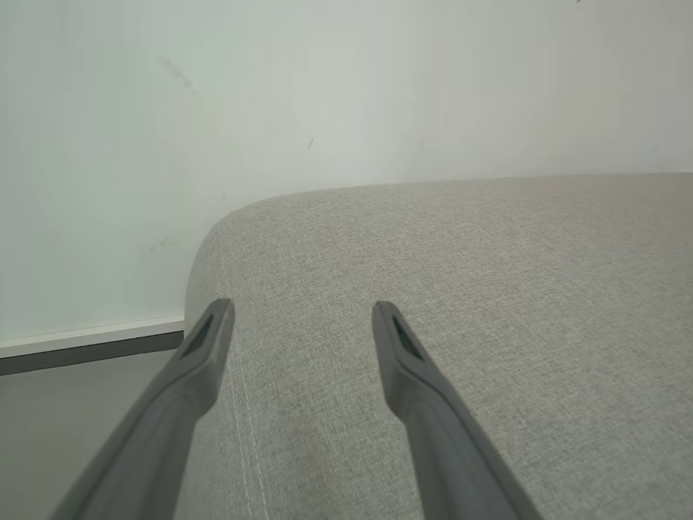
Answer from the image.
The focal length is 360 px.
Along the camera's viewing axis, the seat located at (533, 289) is two hundred thirty-four millimetres out.
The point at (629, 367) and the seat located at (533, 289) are sixty-five millimetres apart.
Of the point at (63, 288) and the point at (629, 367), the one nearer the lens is the point at (629, 367).
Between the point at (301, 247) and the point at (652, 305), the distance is two hundred thirty-two millimetres.
